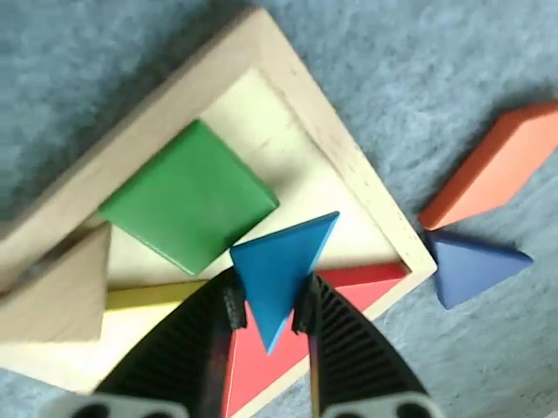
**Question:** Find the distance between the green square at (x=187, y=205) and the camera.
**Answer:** Roughly 101 millimeters

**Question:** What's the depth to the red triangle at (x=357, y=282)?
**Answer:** Roughly 142 millimeters

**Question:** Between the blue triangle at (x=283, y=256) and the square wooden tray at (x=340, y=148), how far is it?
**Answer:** Roughly 35 millimeters

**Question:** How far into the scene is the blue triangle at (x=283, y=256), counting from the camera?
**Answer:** Roughly 110 millimeters

